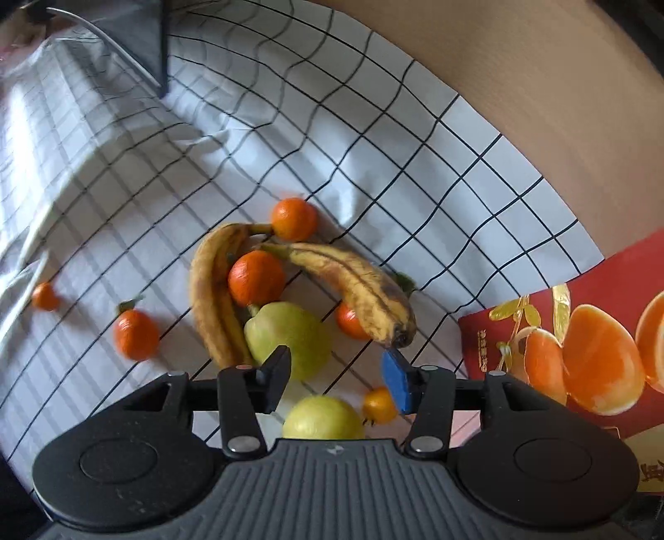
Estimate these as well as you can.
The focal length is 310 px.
Is the spot at 328,422 further away from the camera than the checked cloth at 374,125? True or false?
False.
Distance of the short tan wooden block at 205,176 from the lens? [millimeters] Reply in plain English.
I can't find the short tan wooden block in this picture.
In this picture, how far from the camera is the spot at 569,251? [millimeters] Reply in plain English.
Somewhere near 215 mm.
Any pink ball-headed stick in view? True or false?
False.
So how far away from us is the spot at 257,328 in this picture? [millimeters] Reply in plain English.
The depth is 228 mm.
